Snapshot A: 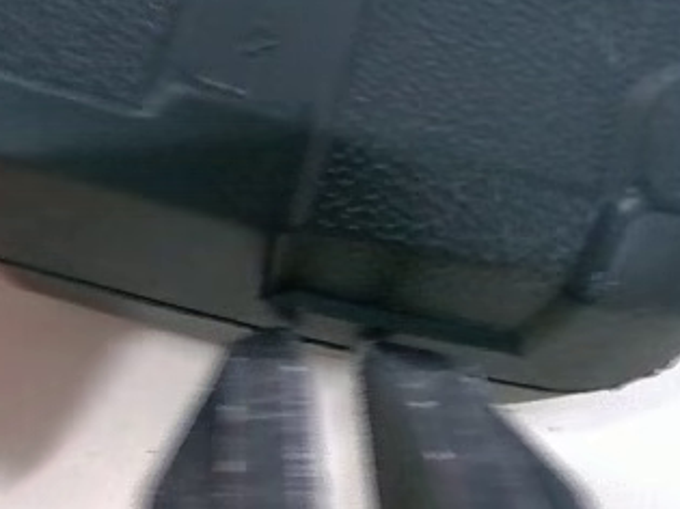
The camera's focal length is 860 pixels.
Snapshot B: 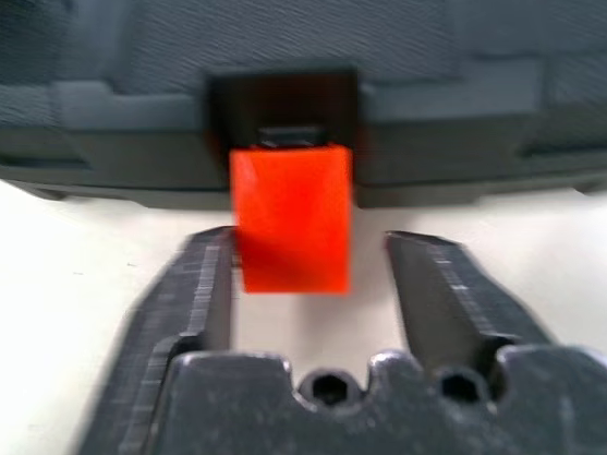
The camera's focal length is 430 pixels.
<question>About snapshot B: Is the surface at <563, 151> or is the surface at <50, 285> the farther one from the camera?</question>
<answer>surface at <50, 285></answer>
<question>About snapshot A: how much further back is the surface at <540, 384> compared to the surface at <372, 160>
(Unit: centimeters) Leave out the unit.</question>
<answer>3.2</answer>
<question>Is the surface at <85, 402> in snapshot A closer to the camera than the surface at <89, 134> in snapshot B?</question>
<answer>no</answer>
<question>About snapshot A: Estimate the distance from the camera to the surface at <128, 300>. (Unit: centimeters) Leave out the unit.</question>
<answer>12.0</answer>
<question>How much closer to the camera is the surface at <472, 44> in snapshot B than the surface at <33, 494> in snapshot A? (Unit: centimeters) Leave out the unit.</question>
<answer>3.4</answer>
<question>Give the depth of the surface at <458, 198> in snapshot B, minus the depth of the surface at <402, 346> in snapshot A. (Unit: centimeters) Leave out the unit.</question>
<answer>2.3</answer>
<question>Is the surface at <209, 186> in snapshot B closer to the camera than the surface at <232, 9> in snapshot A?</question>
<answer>no</answer>
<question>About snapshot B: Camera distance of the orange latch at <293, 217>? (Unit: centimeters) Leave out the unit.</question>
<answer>9.6</answer>
